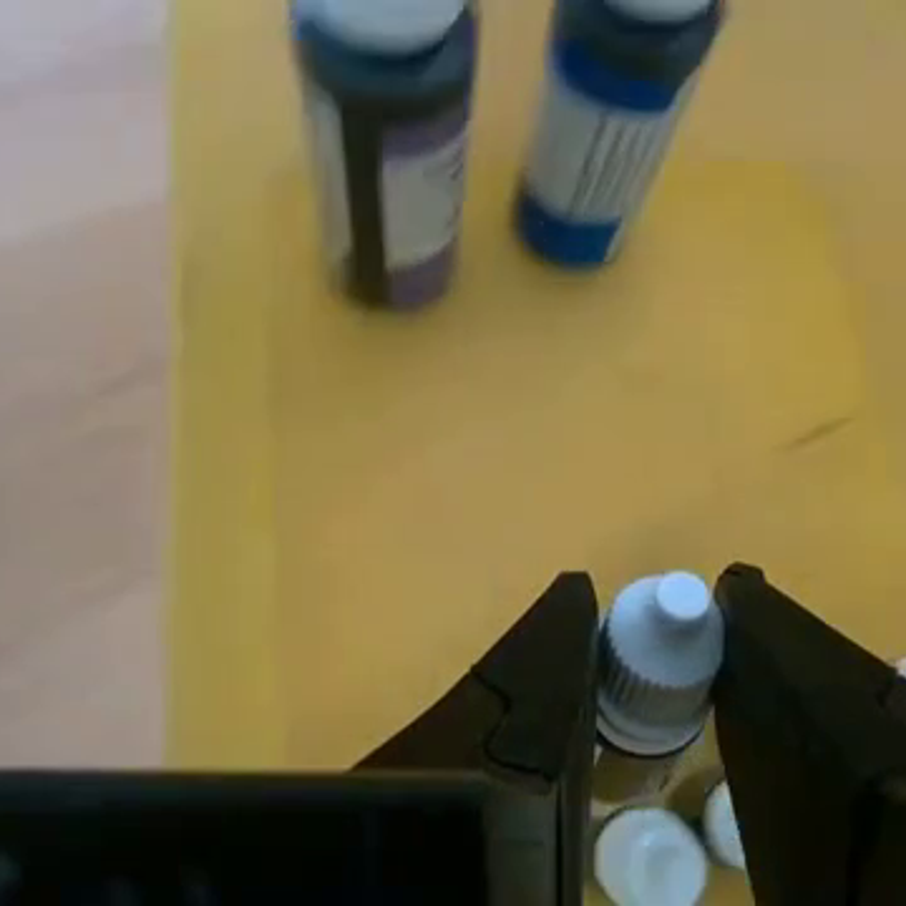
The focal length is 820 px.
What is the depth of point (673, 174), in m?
0.25
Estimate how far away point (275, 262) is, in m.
0.22
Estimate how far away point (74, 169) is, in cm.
21.5
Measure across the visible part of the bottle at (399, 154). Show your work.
Physical span ≈ 3.0 cm
Edges: (313, 154), (464, 154)
Span in the image = 464 - 313 = 151 px
